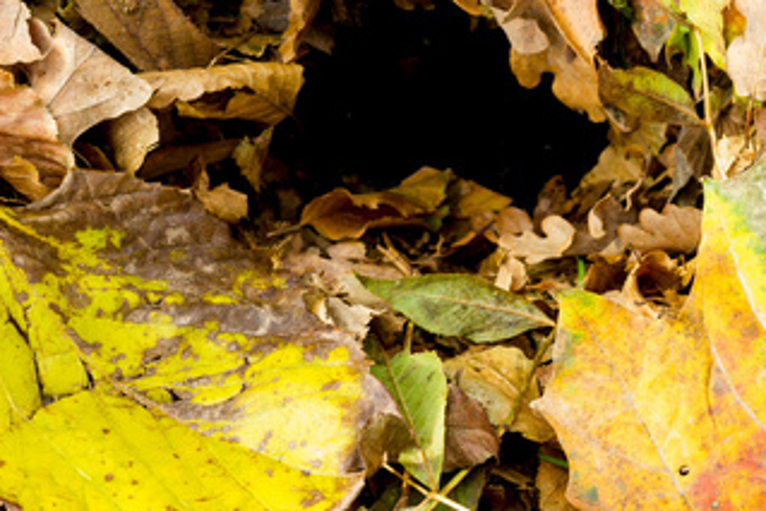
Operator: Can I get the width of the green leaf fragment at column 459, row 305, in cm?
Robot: The physical width of the green leaf fragment at column 459, row 305 comes out to 1.5 centimetres.
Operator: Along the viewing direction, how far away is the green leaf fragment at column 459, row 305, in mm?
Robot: The distance between the lens and the green leaf fragment at column 459, row 305 is 313 millimetres.
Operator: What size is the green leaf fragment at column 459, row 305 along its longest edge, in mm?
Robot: Based on the photo, the length of the green leaf fragment at column 459, row 305 is estimated at 46 millimetres.
